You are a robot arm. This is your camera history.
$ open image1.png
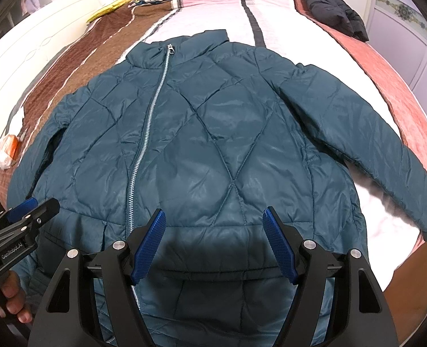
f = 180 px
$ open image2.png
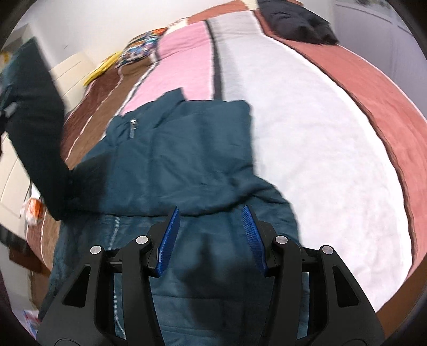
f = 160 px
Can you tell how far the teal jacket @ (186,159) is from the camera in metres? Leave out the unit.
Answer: 0.241
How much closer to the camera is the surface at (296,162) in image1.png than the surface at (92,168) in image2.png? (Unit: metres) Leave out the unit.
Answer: 0.128
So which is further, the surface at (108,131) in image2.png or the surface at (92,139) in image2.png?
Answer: surface at (92,139) in image2.png
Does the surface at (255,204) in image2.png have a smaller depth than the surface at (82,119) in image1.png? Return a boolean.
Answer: true
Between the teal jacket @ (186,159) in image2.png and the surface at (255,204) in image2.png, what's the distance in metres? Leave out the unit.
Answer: 0.117
